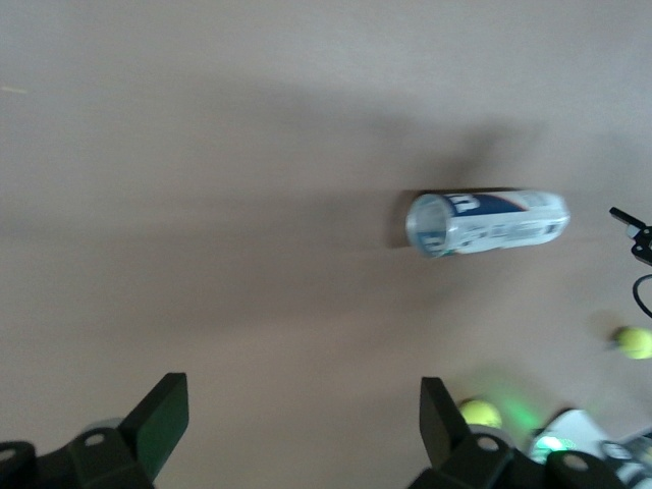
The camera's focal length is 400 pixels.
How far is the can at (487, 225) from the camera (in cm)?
48.4
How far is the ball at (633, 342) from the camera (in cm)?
86.5
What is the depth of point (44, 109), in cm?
29.7
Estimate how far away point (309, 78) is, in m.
0.373
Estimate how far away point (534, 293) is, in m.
0.677
